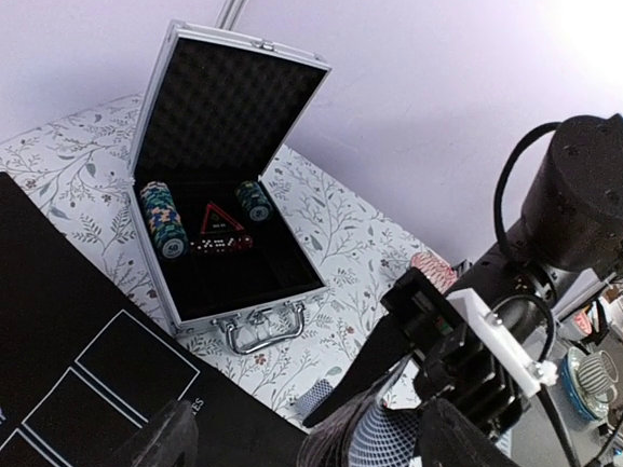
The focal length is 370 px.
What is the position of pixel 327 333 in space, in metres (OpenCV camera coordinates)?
(0.021, 0.127, 0.453)

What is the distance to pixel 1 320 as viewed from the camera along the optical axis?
250 millimetres

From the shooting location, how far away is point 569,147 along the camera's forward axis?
13.3 cm

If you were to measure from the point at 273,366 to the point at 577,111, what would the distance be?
685mm

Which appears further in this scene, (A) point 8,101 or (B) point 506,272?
(A) point 8,101

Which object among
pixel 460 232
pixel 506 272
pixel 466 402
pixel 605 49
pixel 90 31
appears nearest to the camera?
pixel 466 402

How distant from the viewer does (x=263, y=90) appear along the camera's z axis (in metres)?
0.419

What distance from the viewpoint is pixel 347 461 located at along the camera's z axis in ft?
0.368

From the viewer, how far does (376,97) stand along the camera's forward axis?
689 millimetres

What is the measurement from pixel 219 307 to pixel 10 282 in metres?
0.222

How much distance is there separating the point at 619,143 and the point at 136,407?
383 millimetres

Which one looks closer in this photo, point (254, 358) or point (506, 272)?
point (506, 272)

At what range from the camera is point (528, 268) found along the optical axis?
0.586 feet

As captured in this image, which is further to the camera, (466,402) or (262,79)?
(262,79)

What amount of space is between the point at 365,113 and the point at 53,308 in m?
0.638

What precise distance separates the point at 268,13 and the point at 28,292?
2.212 ft

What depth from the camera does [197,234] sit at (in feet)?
1.456

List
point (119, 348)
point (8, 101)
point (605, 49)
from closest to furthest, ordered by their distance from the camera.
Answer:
1. point (119, 348)
2. point (8, 101)
3. point (605, 49)

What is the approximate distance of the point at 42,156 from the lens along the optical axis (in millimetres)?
407

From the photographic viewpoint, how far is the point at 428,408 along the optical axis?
8.9 centimetres

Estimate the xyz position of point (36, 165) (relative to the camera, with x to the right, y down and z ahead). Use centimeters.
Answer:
(-36.9, -9.2, 39.2)

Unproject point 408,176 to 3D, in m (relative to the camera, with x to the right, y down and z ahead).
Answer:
(0.203, -0.119, 0.744)

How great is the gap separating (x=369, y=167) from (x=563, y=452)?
2.317 ft
